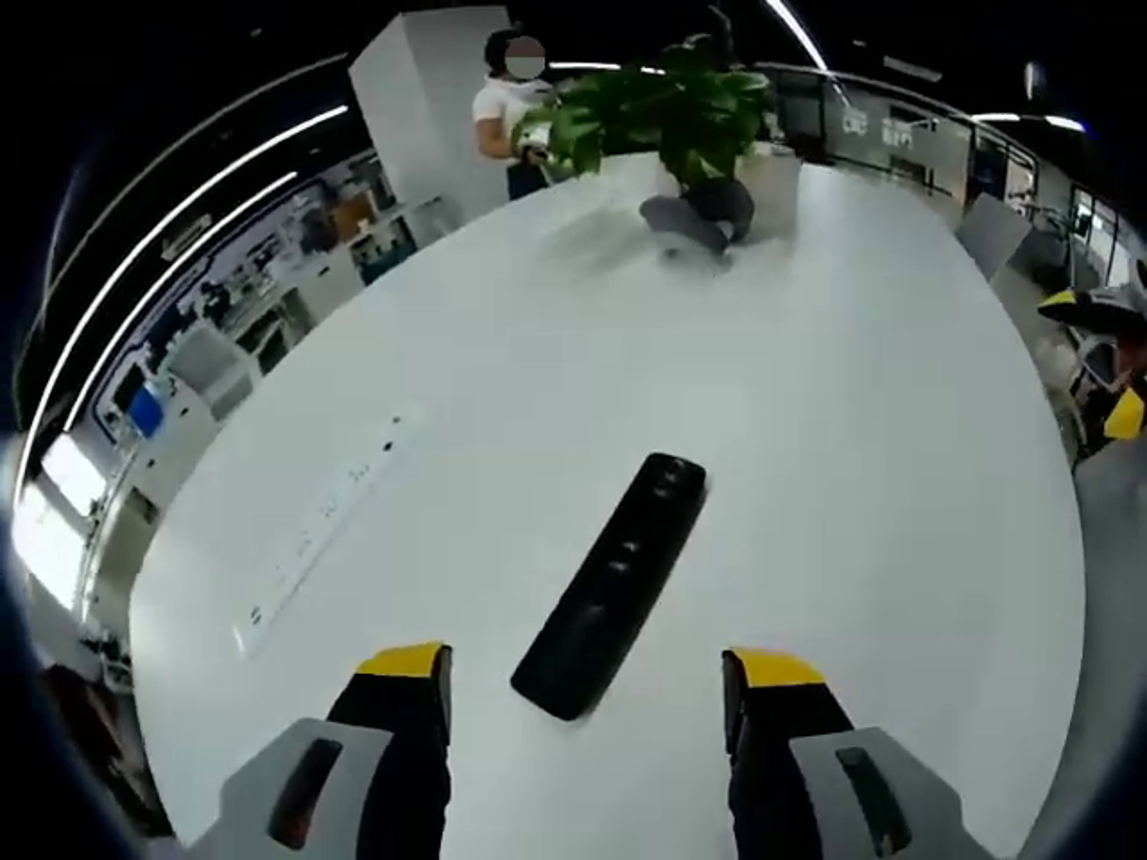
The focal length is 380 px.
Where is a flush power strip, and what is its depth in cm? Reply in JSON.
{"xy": [334, 520], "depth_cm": 26.5}
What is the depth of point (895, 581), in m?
0.151
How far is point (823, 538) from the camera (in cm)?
17.9
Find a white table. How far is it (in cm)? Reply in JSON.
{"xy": [843, 414], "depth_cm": 22.5}
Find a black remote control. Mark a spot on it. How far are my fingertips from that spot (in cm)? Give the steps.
Where the fingertips would meet: at (584, 604), depth ≈ 12.4 cm
Black remote control: at (613, 581), depth ≈ 18.2 cm
Ahead = object depth − fingertip depth = 18.2 − 12.4 = 5.8 cm
Right of the fingertips ≈ 1.3 cm
Down from the fingertips ≈ 1.1 cm
Total distance = √(ahead² + right² + down²) = √(5.8² + 1.3² + 1.1²) = 6.0 cm
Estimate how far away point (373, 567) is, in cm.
22.8
